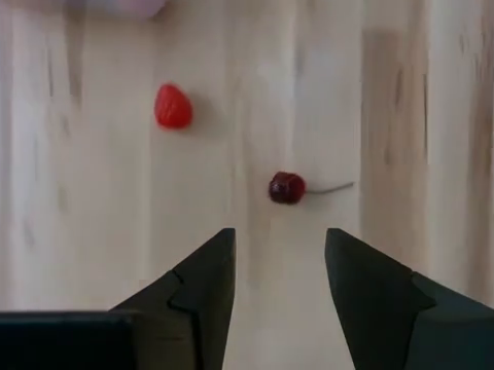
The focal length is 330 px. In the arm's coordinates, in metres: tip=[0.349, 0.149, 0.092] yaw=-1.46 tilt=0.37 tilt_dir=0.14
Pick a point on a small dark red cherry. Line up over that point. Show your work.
Small dark red cherry: pixel (287, 186)
Where the gripper would land: (275, 222)
Offset right in the picture ≈ 0.007 m
Offset up in the picture ≈ 0.021 m
Picture right, in the arm's axes = (cos(yaw), sin(yaw)) = (cos(-1.46), sin(-1.46)) = (0.111, -0.994)
Picture up, in the arm's axes = (-sin(yaw), cos(yaw)) = (0.994, 0.111)
Move = offset right × picture right + offset up × picture up = 0.007 × (0.111, -0.994) + 0.021 × (0.994, 0.111) = (0.022, -0.005) m
Goal = tip + move = (0.349, 0.149) + (0.022, -0.005) = (0.371, 0.144) m
Distance to move = √(0.022² + (-0.005)²) = 0.023 m
Lined up to begin with (within 0.02 m)? 0.023 ≥ 0.02, so no
